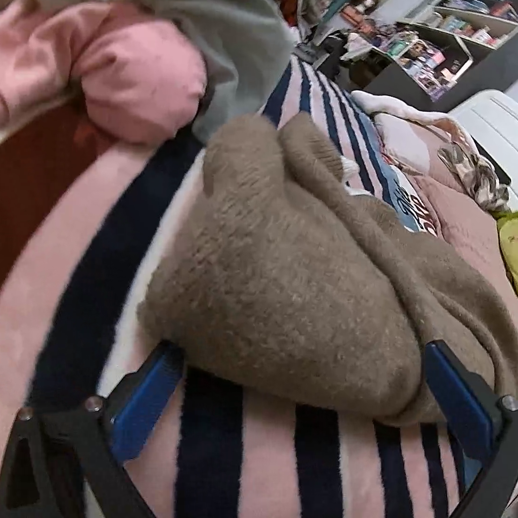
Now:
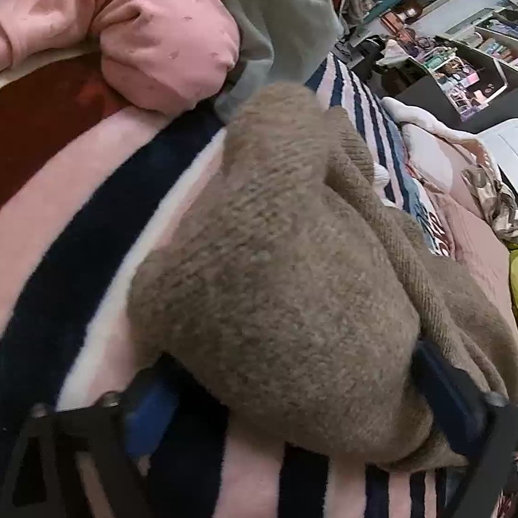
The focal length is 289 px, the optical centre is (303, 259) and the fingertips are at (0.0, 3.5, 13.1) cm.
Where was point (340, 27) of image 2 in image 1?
[296, 38]
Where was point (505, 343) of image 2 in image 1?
[491, 300]
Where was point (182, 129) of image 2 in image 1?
[169, 155]
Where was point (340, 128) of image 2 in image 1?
[306, 132]
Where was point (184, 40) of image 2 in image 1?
[158, 78]
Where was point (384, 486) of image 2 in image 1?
[396, 446]
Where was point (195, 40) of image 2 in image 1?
[167, 76]
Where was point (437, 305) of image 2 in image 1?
[403, 268]
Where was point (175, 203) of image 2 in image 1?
[174, 218]
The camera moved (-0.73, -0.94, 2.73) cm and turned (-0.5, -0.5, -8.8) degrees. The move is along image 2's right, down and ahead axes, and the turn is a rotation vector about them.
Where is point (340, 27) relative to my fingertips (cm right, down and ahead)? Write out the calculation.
Same point in image 1: (296, 38)
Lens distortion: too large to triangulate
Depth ≈ 20.6 cm
Right of the camera ≈ 3.5 cm
Down from the camera ≈ -22.0 cm
Offset = (right, down, depth) - fingertips = (3.5, -22.0, 20.6) - (0.0, 3.5, 13.1) = (3.5, -25.5, 7.5) cm
Between the fingers? no
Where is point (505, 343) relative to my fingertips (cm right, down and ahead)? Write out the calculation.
Same point in image 1: (491, 300)
Lens distortion: too large to triangulate
Depth ≈ 20.3 cm
Right of the camera ≈ 18.1 cm
Down from the camera ≈ 7.5 cm
Offset = (right, down, depth) - fingertips = (18.1, 7.5, 20.3) - (0.0, 3.5, 13.1) = (18.1, 4.0, 7.2) cm
Between the fingers? no
